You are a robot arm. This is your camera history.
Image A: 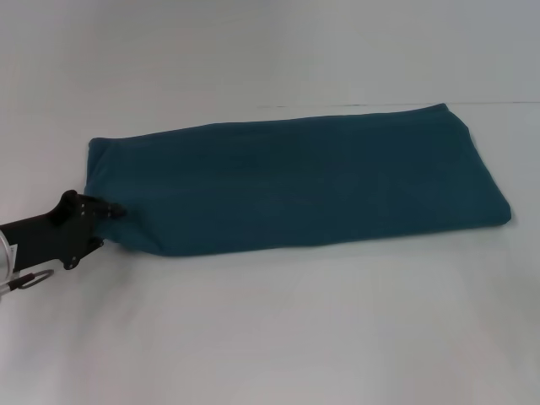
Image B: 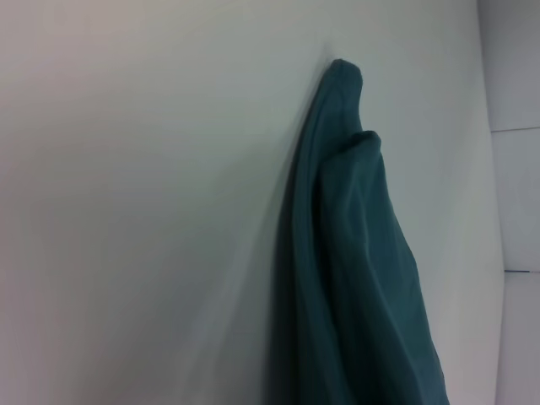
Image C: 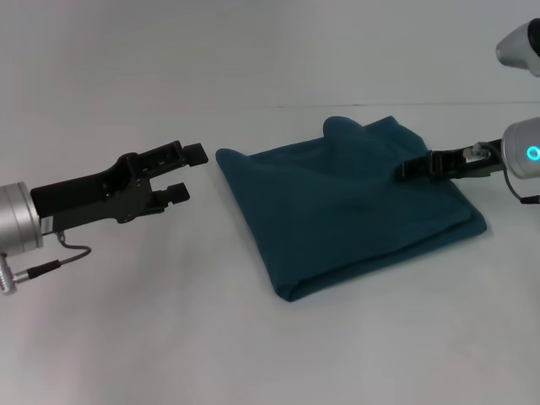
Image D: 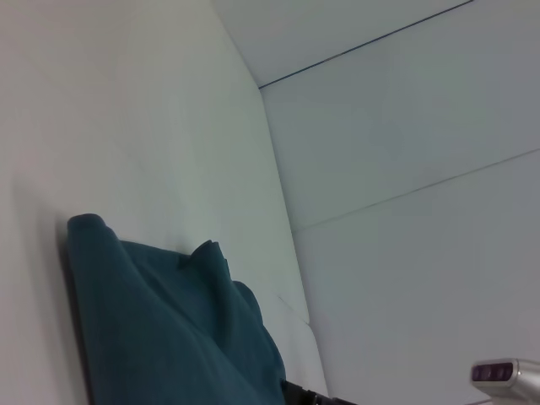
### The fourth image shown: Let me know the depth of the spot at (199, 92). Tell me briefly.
Around 700 millimetres.

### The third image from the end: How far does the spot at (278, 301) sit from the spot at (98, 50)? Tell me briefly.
The distance is about 125 millimetres.

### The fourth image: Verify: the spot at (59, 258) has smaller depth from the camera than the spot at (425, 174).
Yes

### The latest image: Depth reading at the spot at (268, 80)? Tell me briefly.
1184 millimetres, roughly.

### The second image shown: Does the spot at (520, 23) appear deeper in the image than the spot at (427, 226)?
Yes

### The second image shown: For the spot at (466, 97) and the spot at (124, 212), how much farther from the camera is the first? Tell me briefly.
Something like 556 millimetres.

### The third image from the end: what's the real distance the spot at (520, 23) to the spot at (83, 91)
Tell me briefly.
Just about 848 millimetres.

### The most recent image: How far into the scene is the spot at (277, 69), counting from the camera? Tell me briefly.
Its depth is about 1156 millimetres.

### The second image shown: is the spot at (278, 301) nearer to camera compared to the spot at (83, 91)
No

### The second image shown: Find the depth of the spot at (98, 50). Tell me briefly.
Depth: 132 millimetres.

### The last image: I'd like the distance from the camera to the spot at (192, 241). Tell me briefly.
503 millimetres from the camera.

